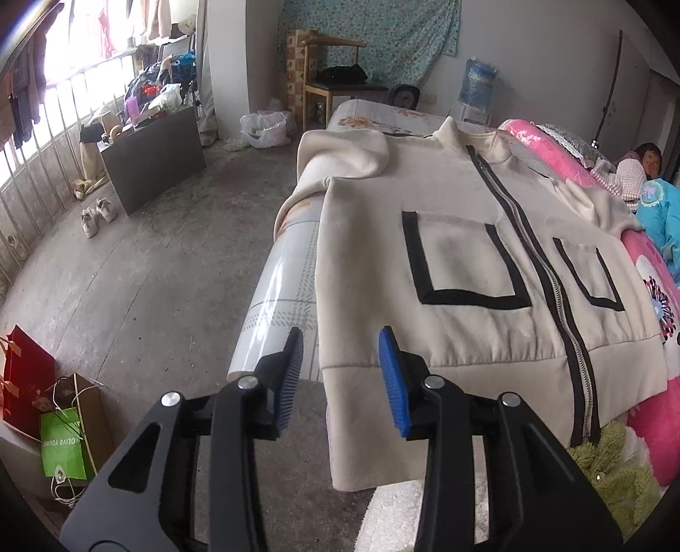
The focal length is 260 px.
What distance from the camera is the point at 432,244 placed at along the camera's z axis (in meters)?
0.246

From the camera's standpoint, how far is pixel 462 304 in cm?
19.8

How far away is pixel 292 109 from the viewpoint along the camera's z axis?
1.650 meters

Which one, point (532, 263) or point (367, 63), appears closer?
point (532, 263)

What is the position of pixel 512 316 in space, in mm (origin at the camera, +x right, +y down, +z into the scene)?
(151, 40, 194)

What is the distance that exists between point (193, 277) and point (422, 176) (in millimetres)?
791

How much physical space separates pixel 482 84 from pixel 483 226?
1884 millimetres

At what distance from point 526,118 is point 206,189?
249.4cm

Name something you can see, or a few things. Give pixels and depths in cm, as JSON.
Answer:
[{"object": "bed", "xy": [284, 289], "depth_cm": 21.0}, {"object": "cream jacket", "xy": [467, 263], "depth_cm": 23.2}, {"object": "dark cabinet", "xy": [157, 156], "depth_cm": 98.5}]

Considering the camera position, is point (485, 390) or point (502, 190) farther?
point (502, 190)

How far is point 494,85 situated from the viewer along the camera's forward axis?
1.435 metres

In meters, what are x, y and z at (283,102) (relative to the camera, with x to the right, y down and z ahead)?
(-0.446, -1.272, 1.645)

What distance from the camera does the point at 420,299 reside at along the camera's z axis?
20.2cm

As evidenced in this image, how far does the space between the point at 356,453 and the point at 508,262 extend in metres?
0.232

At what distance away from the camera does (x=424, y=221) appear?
26.9cm

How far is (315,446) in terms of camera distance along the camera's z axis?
0.505 metres

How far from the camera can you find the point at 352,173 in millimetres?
331

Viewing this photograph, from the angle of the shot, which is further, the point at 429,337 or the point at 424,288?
the point at 424,288
